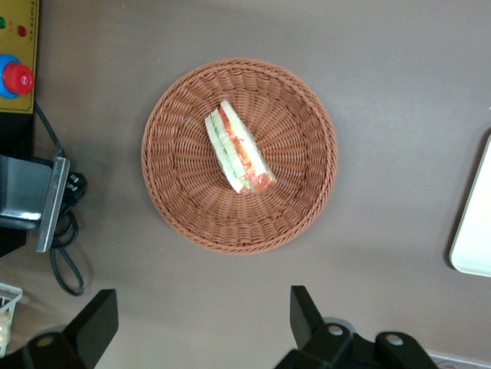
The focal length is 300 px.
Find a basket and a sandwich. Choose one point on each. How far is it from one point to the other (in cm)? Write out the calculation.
Basket: pixel (306, 200), depth ≈ 47.6 cm
Sandwich: pixel (238, 150), depth ≈ 39.3 cm
Difference in the image plane ≈ 12.6 cm
Depth difference = 47.6 - 39.3 = 8.3 cm
Total distance = √(difference in the image plane² + depth difference²) = √(12.6² + 8.3²) = 15.1 cm
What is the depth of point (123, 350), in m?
0.581
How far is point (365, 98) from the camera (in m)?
0.479
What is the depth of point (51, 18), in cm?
45.9
